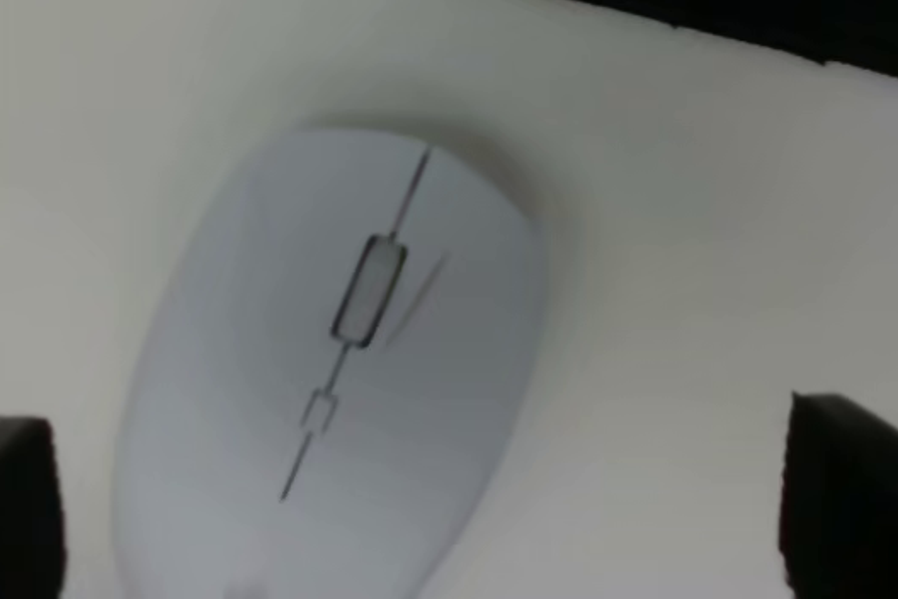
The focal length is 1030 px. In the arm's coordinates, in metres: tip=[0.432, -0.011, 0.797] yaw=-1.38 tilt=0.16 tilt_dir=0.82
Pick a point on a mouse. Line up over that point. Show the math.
Mouse: at (335, 368)
Spot straight below the gripper: (427, 259)
Error right in the picture: about -0.017 m
Error up in the picture: about -0.022 m
Picture right, in the arm's axes = (cos(yaw), sin(yaw)) = (cos(-1.38), sin(-1.38)) = (0.190, -0.982)
Picture up, in the arm's axes = (-sin(yaw), cos(yaw)) = (0.982, 0.190)
Move = error right * picture right + error up * picture up = -0.017 * (0.190, -0.982) + (-0.022) * (0.982, 0.190) = (-0.025, 0.013) m
New position = tip + move = (0.432, -0.011) + (-0.025, 0.013) = (0.407, 0.002) m
Distance to move = sqrt((-0.025)^2 + 0.013^2) = 0.028 m
Lined up already (within 0.02 m)? 0.028 >= 0.02, so no
